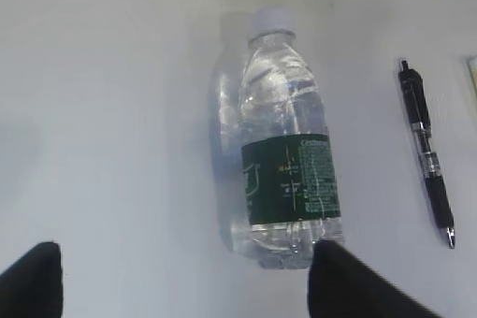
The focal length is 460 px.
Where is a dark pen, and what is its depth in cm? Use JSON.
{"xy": [411, 81], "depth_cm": 35.9}
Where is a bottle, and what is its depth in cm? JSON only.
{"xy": [293, 205], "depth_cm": 28.2}
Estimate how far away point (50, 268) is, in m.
0.109
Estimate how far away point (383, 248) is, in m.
0.341
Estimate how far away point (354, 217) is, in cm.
34.3
